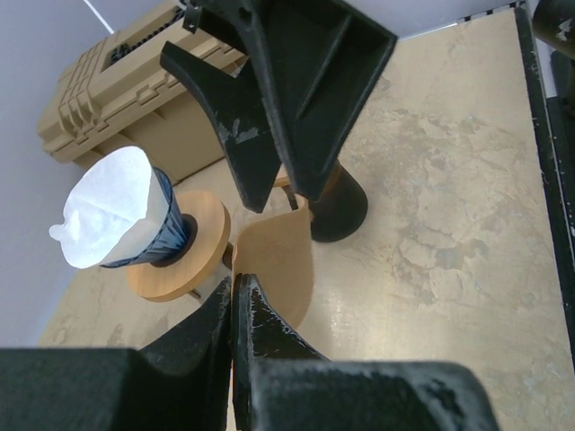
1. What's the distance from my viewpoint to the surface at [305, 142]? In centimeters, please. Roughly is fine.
Somewhere near 17cm.
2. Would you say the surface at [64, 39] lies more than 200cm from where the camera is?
Nope.
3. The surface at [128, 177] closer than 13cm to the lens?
Nope.
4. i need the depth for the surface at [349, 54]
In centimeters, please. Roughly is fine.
I'd say 17cm.
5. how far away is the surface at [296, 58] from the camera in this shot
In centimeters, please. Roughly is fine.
17cm or so.
